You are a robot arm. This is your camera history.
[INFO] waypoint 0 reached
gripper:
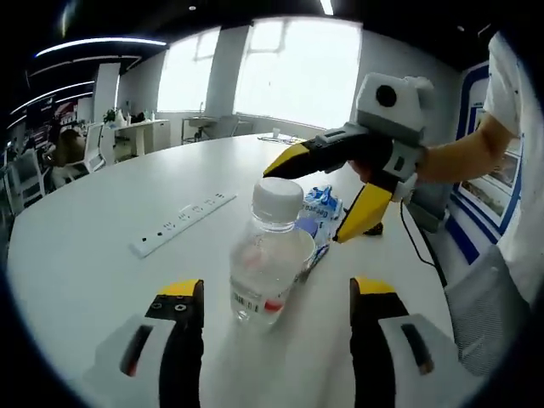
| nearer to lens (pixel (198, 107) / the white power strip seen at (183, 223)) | the white power strip seen at (183, 223) |
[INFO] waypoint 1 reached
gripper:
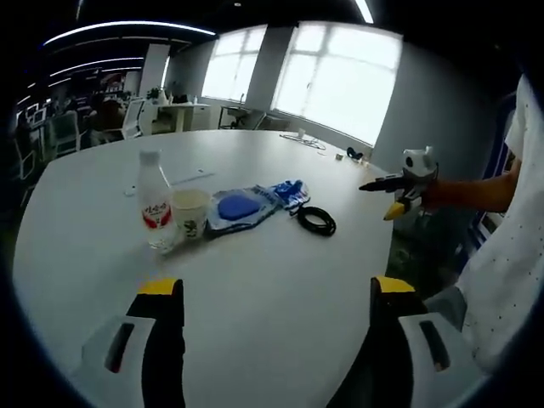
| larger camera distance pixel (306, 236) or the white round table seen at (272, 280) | pixel (306, 236) |
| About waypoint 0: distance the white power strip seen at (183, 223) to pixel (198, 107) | 3.40 meters |
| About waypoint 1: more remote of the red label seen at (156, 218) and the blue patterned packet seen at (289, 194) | the blue patterned packet |
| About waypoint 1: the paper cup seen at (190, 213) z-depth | 0.26 meters |
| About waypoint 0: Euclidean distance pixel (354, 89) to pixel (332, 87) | 0.29 meters |
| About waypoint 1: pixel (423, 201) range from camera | 0.30 meters |
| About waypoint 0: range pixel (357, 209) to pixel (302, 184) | 0.51 meters |
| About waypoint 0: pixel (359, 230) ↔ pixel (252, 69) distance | 3.02 meters |
